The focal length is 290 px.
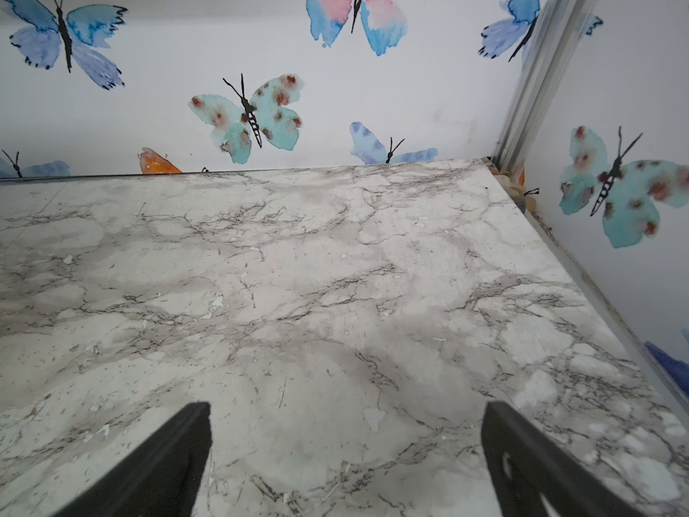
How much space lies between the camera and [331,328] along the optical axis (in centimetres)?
25.1

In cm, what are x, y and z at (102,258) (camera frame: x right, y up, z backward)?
(-25.7, 0.0, -30.0)

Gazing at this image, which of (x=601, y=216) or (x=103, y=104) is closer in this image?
(x=601, y=216)

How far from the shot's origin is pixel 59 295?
269 mm

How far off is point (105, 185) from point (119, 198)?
0.151 ft

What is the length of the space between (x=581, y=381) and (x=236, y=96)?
45.9cm

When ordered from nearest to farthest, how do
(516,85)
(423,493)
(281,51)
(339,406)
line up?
(423,493) < (339,406) < (281,51) < (516,85)

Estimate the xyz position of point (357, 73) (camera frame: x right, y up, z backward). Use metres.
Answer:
(0.017, 0.223, -0.373)

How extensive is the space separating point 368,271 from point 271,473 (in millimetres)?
174

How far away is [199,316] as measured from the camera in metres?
0.257

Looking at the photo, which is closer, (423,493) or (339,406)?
(423,493)

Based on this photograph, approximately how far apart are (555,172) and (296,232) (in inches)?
13.60

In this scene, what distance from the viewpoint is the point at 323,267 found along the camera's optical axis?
29.6 cm

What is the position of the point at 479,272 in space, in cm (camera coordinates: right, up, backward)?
(13.6, -1.3, -29.4)

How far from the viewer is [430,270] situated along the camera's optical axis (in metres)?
0.295

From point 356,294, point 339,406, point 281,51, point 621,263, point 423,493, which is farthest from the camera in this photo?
point 281,51

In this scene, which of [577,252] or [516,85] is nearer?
[577,252]

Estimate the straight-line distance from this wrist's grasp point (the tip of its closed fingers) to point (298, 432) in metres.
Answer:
0.125

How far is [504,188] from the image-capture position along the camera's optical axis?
0.392 m

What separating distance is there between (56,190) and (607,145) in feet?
2.208

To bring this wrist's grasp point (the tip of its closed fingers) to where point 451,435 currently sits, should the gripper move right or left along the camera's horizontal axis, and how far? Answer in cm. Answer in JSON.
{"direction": "right", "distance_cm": 7.5}

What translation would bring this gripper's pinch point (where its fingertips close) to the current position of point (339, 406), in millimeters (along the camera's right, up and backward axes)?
(-3, -50, -116)

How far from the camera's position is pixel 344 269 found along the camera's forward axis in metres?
0.295

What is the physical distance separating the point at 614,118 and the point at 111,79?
581 mm

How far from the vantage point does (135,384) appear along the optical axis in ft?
0.716

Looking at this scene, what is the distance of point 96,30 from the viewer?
322 mm

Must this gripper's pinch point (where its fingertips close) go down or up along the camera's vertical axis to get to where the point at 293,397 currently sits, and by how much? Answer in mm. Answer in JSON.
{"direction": "down", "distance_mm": 46}
